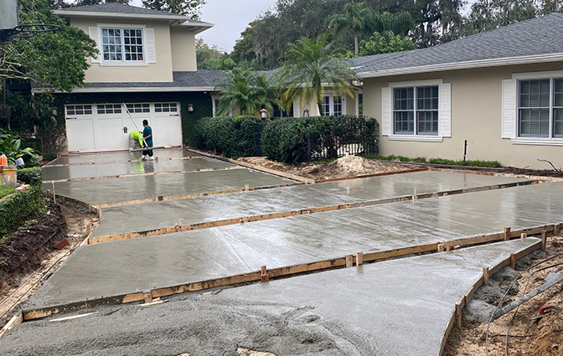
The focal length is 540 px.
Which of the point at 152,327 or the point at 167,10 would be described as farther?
the point at 167,10

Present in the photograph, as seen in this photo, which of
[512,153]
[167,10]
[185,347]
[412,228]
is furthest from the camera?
[167,10]

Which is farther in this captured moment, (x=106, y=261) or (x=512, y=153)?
(x=512, y=153)

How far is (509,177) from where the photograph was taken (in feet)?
39.2

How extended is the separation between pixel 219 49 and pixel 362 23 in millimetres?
43712

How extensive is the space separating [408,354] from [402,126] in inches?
528

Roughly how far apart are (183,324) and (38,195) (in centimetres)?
587

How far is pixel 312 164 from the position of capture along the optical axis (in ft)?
49.1

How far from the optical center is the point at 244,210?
8903 mm

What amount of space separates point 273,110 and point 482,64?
400 inches

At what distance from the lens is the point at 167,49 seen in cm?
2443

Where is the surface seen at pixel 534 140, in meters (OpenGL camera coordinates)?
(6.09, 0.91, -12.92)

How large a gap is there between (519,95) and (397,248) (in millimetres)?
8909

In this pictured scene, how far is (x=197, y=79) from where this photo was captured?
25156 millimetres

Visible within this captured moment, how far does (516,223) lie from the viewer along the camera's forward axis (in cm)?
730

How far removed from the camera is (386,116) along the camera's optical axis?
16.8 m

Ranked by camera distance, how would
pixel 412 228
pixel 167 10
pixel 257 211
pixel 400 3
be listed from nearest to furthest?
pixel 412 228, pixel 257 211, pixel 167 10, pixel 400 3

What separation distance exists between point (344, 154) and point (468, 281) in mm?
11529

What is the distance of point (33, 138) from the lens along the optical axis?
830 inches

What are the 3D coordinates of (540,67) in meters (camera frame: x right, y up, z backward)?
(6.13, 2.61, -12.66)

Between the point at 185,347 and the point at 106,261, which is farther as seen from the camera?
the point at 106,261

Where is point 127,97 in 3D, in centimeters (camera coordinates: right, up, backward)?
(-667, 349, -2356)

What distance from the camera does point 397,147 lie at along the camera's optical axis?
1656cm
